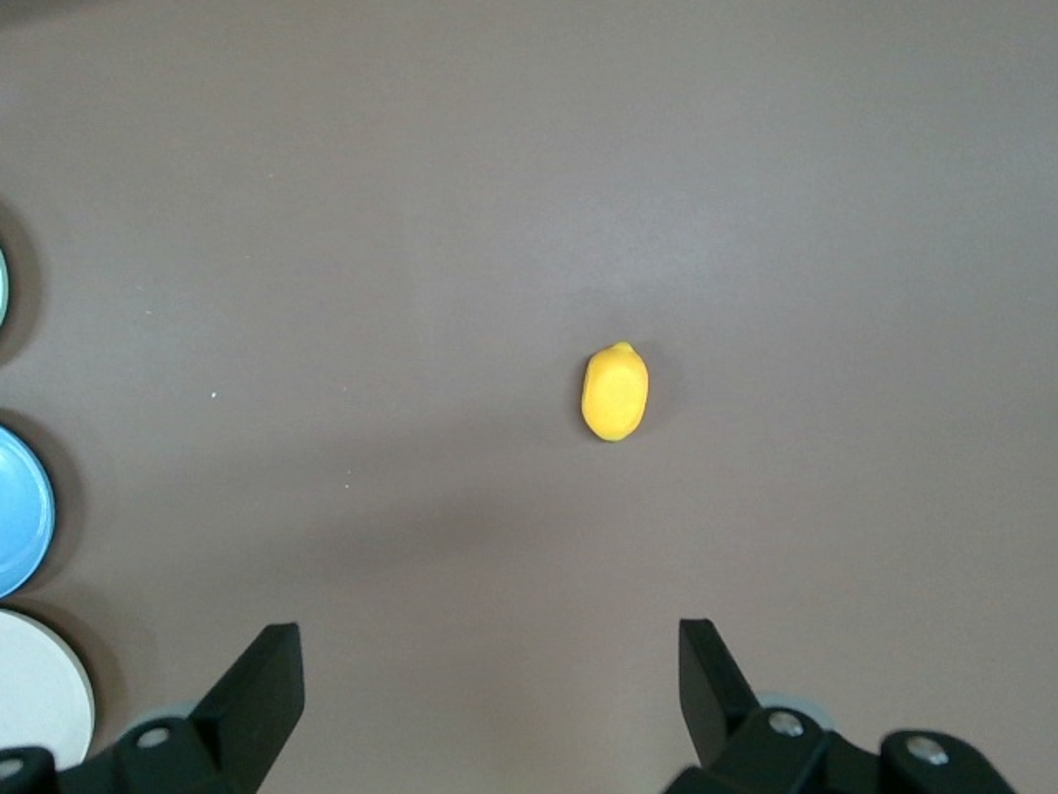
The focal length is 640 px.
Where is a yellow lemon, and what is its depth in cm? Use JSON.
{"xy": [615, 379], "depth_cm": 57.2}
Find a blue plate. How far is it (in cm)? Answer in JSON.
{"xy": [27, 500], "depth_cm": 63.0}
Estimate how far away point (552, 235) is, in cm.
59.8
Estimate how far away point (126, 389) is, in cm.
62.4
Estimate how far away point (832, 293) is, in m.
0.598
